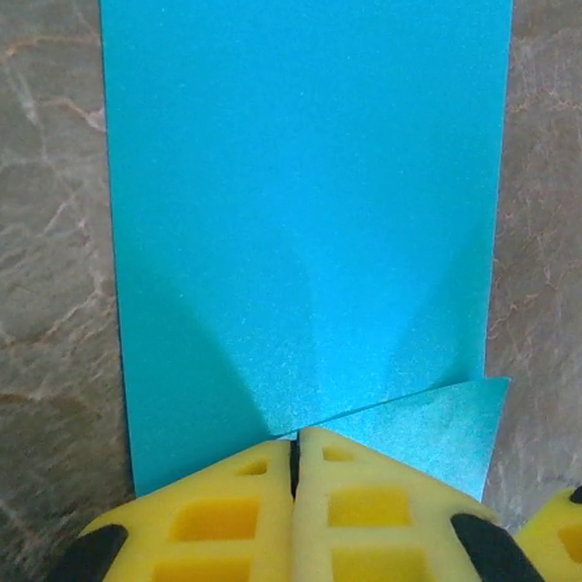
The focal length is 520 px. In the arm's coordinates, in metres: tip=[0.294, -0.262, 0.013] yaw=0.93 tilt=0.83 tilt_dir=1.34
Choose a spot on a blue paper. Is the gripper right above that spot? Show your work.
Blue paper: at (305, 105)
Where the gripper would land: (291, 453)
Offset right in the picture ≈ 0.004 m
Offset up in the picture ≈ 0.063 m
Picture right, in the arm's axes = (cos(yaw), sin(yaw)) = (cos(0.93), sin(0.93)) = (0.598, 0.802)
Picture up, in the arm's axes = (-sin(yaw), cos(yaw)) = (-0.802, 0.598)
Move = offset right × picture right + offset up × picture up = 0.004 × (0.598, 0.802) + 0.063 × (-0.802, 0.598) = (-0.048, 0.041) m
Target = tip + move = (0.294, -0.262) + (-0.048, 0.041) = (0.246, -0.221) m
Distance to move = √((-0.048)² + 0.041²) = 0.063 m
Lined up (within 0.02 m)? 0.063 ≥ 0.02, so no
